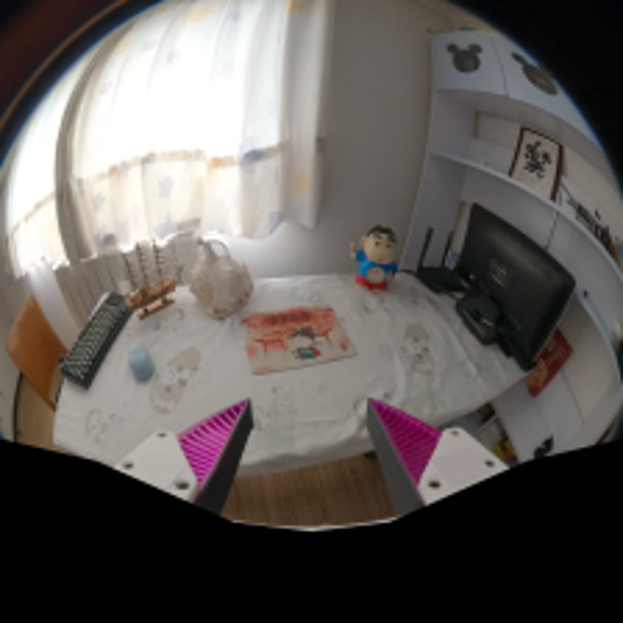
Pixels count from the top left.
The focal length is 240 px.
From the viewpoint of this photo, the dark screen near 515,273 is 52.9 centimetres away.
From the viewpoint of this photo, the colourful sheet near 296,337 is 61.7 centimetres away.
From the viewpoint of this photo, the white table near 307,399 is 48.6 centimetres away.
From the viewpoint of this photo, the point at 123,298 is 59.3 centimetres away.
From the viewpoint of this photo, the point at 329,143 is 73.5 centimetres away.
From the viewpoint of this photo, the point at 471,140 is 72.7 centimetres away.
